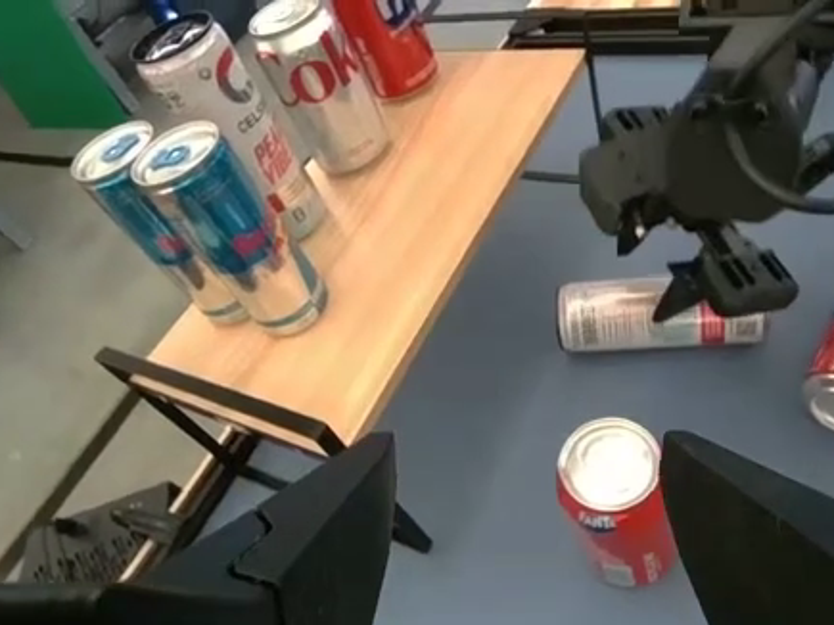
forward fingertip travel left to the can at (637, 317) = 13.6 in
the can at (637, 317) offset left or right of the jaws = Right by 4.4 in
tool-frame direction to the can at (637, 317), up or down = Down
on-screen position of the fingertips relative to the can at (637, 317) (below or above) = Below
